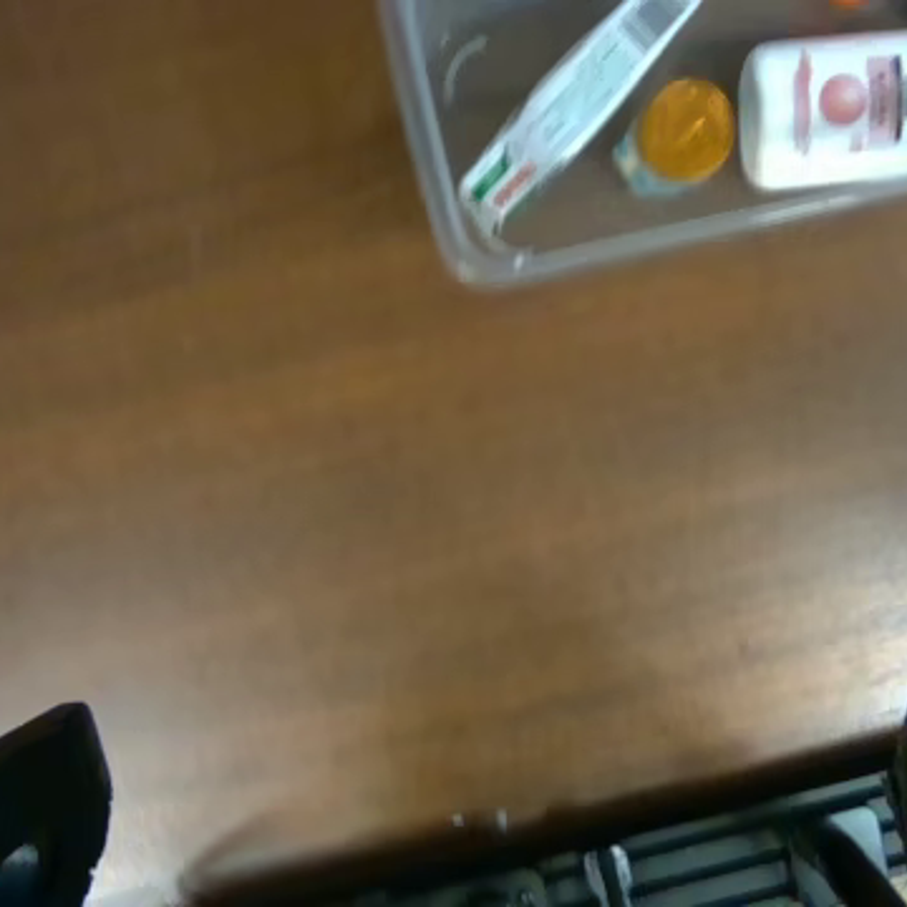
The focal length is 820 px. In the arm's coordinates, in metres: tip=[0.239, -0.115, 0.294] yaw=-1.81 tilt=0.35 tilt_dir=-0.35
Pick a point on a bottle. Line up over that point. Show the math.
Bottle: pixel (867, 104)
Where the gripper would land: (479, 459)
Gap right in the image ≈ 0.167 m
Gap up in the image ≈ 0.161 m
Image right, in the arm's axes = (cos(yaw), sin(yaw)) = (cos(-1.81), sin(-1.81)) = (-0.237, -0.972)
Image up, in the arm's axes = (-sin(yaw), cos(yaw)) = (0.972, -0.237)
Move = gap right · image right + gap up · image up = 0.167 · (-0.237, -0.972) + 0.161 · (0.972, -0.237) = (0.117, -0.200) m
Target = tip + move = (0.239, -0.115) + (0.117, -0.200) = (0.356, -0.315) m
Length of the move = √(0.117² + (-0.200)²) = 0.232 m
Lined up before the move (within 0.02 m)? 0.232 ≥ 0.02, so no
